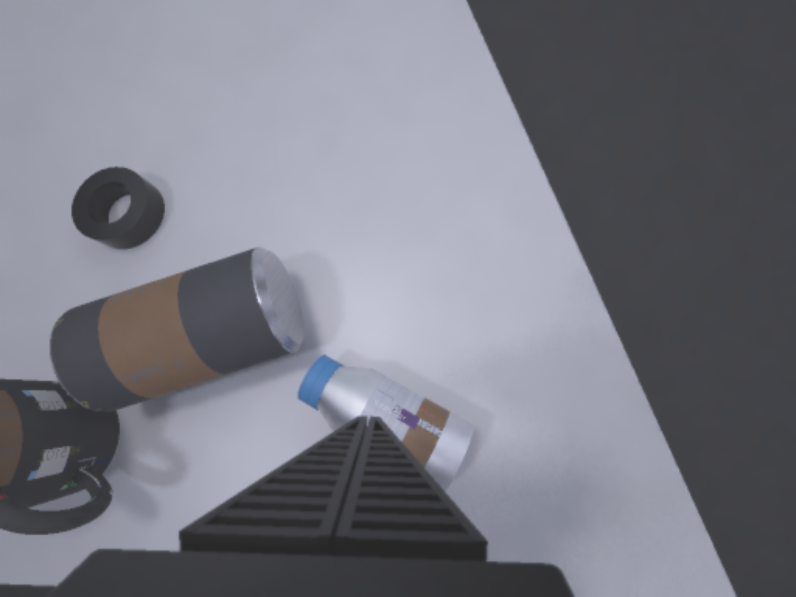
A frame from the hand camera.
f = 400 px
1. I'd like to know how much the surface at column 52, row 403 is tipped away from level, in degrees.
89 degrees.
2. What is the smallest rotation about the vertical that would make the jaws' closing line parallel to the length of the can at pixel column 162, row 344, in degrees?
19 degrees.
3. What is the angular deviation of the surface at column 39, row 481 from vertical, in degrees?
1 degree.
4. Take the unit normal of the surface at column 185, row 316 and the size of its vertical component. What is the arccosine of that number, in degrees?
7 degrees.
